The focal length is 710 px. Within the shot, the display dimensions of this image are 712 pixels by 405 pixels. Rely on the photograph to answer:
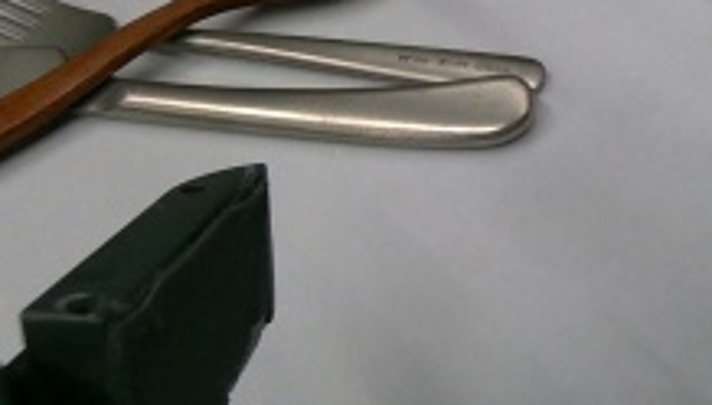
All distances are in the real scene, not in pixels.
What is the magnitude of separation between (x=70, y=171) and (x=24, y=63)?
44 millimetres

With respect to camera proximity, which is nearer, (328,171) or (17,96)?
(328,171)

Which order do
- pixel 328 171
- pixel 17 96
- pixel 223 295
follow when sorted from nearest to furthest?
1. pixel 223 295
2. pixel 328 171
3. pixel 17 96

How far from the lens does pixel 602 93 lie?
16.3 centimetres

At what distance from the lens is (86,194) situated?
0.187 m

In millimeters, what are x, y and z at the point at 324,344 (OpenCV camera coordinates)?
(-5, 28, 145)

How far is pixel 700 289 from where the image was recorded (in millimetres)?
129

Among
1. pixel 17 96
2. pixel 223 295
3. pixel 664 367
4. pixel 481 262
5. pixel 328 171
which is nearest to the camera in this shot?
pixel 223 295

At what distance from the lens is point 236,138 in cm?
18.6

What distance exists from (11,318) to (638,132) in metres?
0.143

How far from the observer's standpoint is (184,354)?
0.244 ft

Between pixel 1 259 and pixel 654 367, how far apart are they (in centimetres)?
14.7

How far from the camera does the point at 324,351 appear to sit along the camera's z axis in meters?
0.144

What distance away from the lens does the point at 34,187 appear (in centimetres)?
19.4

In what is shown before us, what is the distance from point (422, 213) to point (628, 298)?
0.048 meters

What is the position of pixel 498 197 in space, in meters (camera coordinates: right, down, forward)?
(0.031, -0.001, 0.154)

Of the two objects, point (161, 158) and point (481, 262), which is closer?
point (481, 262)

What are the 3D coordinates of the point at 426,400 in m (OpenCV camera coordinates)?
(0.013, 0.036, 0.133)

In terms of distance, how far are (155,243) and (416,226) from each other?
0.280ft

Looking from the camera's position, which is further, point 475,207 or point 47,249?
point 47,249

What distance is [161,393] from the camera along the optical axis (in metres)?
0.070

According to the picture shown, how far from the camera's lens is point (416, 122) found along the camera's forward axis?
168 mm

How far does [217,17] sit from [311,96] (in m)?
0.055
